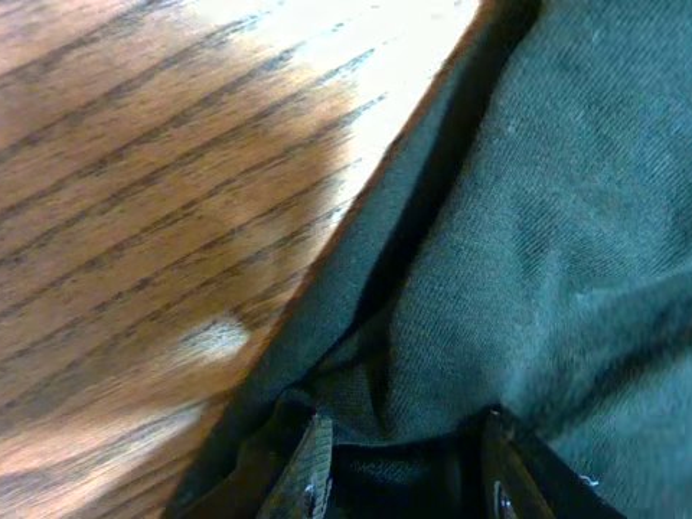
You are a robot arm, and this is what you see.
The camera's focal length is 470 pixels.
The horizontal and vertical correction to target the dark cloth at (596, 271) is 4.0 centimetres right and 2.7 centimetres up.
The gripper's remaining advance to be level with the dark cloth is 1.7 centimetres.
